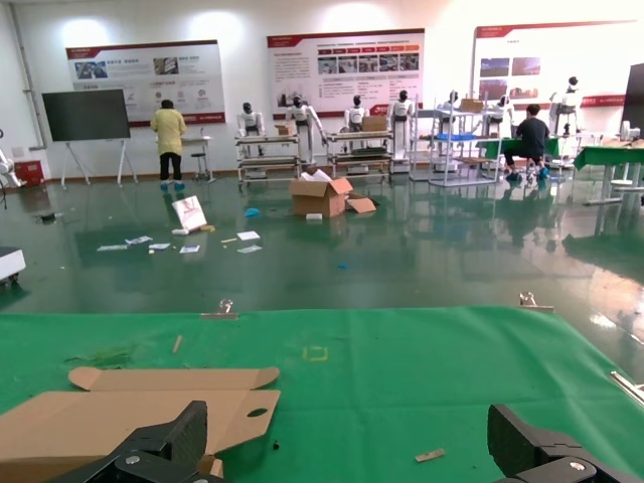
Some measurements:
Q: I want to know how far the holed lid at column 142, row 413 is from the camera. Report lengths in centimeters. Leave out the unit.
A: 48.1
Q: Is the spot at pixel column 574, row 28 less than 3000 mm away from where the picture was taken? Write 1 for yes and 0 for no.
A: 0
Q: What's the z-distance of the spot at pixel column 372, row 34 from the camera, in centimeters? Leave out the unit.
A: 634.0
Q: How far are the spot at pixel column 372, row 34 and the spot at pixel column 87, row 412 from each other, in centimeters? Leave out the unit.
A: 695.9
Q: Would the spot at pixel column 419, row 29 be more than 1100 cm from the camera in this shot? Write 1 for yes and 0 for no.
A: 0
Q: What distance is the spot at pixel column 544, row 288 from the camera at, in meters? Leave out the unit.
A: 2.847
